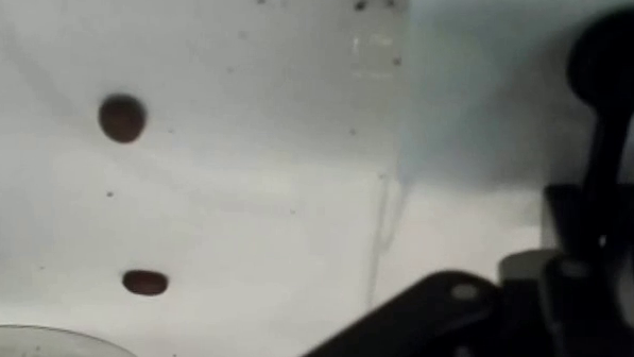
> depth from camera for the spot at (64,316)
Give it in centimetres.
23.0 cm.
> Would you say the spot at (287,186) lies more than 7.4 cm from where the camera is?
Yes.
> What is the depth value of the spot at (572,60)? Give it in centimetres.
13.0 cm.
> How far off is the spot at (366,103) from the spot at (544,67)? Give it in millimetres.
34 mm.
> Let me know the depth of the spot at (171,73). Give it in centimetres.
14.5 cm.
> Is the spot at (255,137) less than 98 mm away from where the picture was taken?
No.
